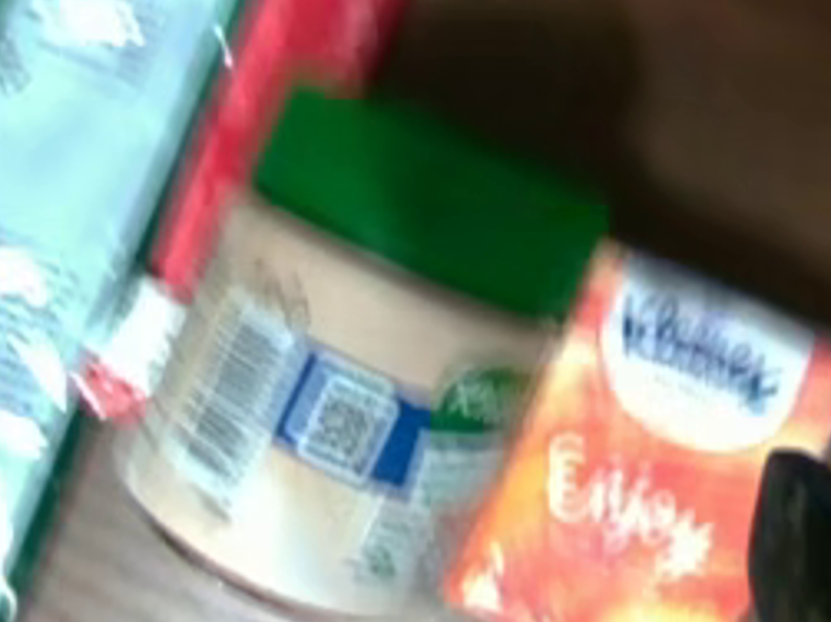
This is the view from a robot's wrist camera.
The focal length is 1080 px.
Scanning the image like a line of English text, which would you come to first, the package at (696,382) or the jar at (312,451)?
the jar

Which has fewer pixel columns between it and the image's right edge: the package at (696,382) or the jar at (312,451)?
the package

